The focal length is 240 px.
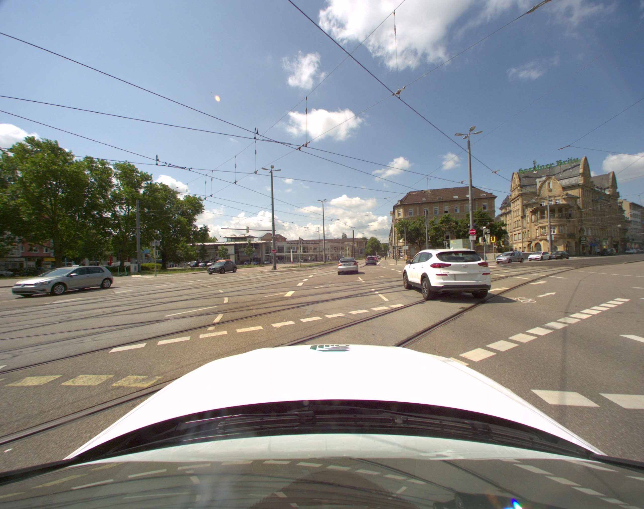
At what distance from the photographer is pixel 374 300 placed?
7650mm

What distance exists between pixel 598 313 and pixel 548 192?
78.4 meters

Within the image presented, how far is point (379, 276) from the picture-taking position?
16610mm

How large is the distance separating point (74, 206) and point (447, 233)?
74.8 metres

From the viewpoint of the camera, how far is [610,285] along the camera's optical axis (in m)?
9.70

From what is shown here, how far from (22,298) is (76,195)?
3190 centimetres

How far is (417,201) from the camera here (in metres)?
66.2

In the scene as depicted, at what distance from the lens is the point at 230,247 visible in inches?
3081

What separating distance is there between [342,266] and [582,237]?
257ft

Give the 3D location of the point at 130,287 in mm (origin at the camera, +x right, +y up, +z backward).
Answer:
(-12481, -2142, -15316)

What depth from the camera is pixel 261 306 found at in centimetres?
737

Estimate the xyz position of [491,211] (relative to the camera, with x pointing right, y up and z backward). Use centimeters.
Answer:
(4222, 1062, -6186)

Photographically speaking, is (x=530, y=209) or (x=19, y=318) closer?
(x=19, y=318)

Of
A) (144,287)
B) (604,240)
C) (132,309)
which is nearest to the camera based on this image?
(132,309)

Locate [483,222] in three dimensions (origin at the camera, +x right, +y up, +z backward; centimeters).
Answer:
(3434, 661, -5268)

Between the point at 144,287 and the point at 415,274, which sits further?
the point at 144,287

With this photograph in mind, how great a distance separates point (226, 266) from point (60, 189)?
89.1 ft

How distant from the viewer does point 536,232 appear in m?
64.1

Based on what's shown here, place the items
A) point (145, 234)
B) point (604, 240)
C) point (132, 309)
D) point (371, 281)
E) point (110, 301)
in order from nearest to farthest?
point (132, 309), point (110, 301), point (371, 281), point (145, 234), point (604, 240)

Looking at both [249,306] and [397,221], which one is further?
[397,221]

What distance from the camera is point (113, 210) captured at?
42.6 m

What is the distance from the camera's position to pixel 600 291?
27.6 ft

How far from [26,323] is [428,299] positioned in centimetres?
1103
